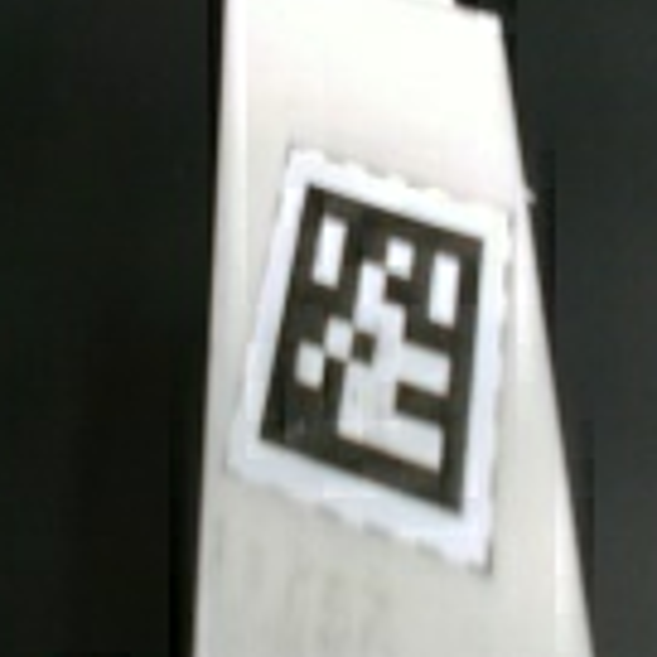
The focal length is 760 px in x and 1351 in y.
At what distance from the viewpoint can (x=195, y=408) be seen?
0.407 feet

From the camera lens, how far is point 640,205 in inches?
5.62

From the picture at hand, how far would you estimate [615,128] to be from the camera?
15.0cm

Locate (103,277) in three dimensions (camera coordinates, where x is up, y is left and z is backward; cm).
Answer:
(0.5, 3.9, -13.3)

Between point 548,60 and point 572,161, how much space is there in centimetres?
1.6

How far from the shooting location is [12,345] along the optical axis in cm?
12.7

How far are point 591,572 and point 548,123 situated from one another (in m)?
0.06

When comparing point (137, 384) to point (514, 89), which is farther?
point (514, 89)

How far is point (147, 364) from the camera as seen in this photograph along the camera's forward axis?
127 mm

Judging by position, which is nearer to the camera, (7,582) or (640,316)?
(7,582)

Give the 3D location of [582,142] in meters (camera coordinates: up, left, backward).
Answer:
(0.020, -0.049, -0.148)

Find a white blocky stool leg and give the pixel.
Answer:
[379,384]

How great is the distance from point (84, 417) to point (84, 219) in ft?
0.08

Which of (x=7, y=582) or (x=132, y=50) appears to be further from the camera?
(x=132, y=50)

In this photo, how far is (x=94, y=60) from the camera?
152 millimetres

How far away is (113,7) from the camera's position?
0.516ft

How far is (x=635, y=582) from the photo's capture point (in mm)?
116
